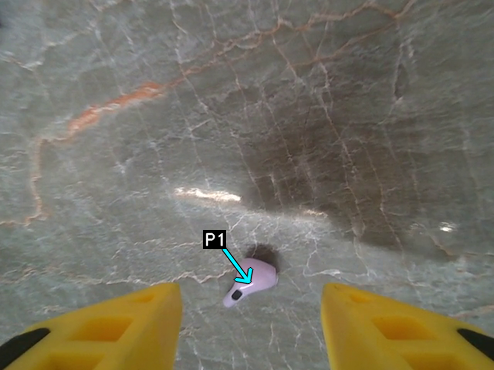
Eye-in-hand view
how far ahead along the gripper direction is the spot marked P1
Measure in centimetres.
2.1 cm.

